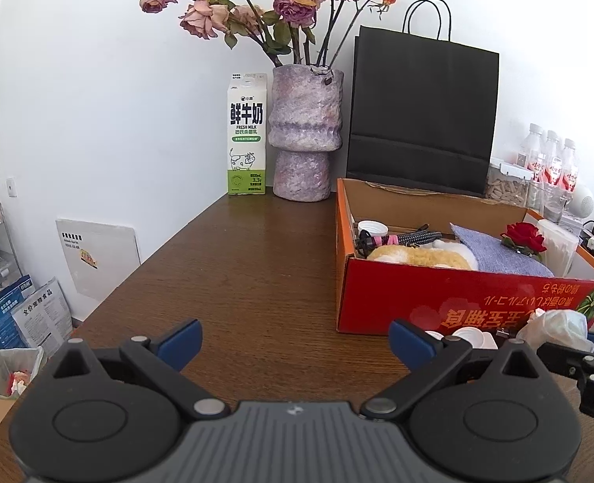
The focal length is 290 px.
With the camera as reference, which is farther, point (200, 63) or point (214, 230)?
point (200, 63)

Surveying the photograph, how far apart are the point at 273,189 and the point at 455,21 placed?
1.763 feet

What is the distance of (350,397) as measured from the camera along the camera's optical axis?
174 mm

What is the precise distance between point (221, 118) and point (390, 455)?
658 mm

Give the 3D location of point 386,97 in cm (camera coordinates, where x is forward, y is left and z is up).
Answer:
(42.9, -14.8, 23.9)

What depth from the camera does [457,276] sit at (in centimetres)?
18.9

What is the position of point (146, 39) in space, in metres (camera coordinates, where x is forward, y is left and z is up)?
(0.525, 0.370, 0.501)

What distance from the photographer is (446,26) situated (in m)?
0.421

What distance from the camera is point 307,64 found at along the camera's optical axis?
0.414m

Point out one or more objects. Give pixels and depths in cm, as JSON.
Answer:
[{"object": "milk carton", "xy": [246, 142], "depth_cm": 51.0}, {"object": "black paper bag", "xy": [422, 119], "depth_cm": 43.0}, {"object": "box", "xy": [456, 300], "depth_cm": 20.0}]

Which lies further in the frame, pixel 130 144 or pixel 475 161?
pixel 130 144

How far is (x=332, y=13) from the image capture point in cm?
34.5

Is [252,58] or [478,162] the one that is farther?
[252,58]

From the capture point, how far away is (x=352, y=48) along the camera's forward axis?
47.9cm

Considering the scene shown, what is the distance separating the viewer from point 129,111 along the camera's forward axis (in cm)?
61.3

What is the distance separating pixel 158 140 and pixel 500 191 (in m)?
0.758

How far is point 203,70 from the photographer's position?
550 millimetres

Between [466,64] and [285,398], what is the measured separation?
0.535m
